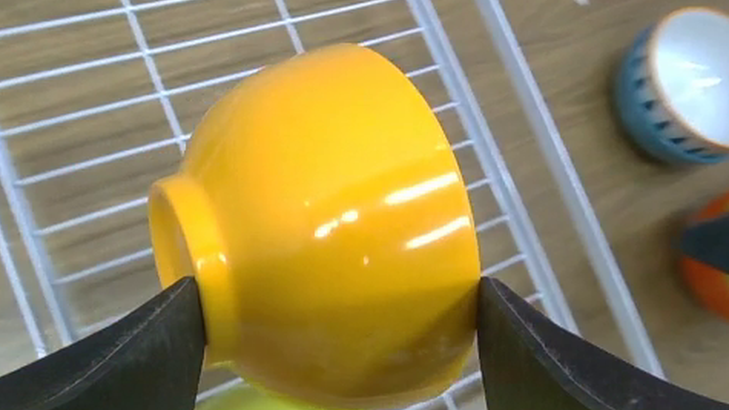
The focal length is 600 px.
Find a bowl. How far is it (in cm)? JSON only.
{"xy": [699, 89], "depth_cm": 45.6}
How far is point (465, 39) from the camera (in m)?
0.45
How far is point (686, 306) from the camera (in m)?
0.46
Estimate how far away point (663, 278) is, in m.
0.46
